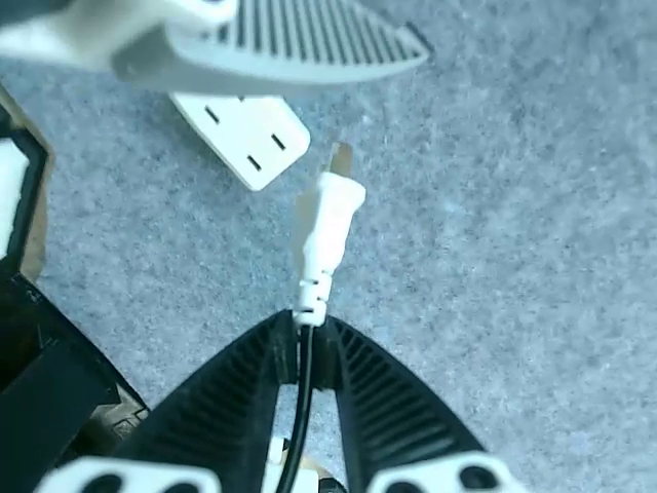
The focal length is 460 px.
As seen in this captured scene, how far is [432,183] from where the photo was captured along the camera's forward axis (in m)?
0.194

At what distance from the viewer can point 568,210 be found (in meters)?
0.200

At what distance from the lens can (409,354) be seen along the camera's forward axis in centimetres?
22.4

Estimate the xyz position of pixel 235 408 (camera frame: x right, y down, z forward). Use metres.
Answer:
(-0.021, 0.032, 0.092)

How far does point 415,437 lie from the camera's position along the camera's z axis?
0.086 metres

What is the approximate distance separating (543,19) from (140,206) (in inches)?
6.92

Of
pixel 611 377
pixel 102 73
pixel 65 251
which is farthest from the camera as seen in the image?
pixel 611 377

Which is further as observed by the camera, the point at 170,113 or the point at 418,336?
the point at 418,336

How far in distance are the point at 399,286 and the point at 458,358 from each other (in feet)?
0.165

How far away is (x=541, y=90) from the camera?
18.3cm

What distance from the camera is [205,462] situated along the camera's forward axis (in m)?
0.079

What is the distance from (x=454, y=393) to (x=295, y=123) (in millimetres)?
154

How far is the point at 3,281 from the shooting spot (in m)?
0.198

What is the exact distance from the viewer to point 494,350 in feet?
0.738

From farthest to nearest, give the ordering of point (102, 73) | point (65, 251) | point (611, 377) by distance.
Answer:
point (611, 377) → point (65, 251) → point (102, 73)

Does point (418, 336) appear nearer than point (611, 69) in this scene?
No

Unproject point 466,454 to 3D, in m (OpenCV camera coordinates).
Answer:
(0.022, 0.036, 0.081)

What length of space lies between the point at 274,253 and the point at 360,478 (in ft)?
0.443

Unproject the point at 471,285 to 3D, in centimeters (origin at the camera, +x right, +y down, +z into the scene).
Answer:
(6.0, 1.7, 21.1)

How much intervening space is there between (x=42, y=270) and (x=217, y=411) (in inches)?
6.15

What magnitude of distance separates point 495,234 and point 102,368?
191mm

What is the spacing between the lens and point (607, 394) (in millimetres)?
236

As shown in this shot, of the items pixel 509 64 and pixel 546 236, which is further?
pixel 546 236
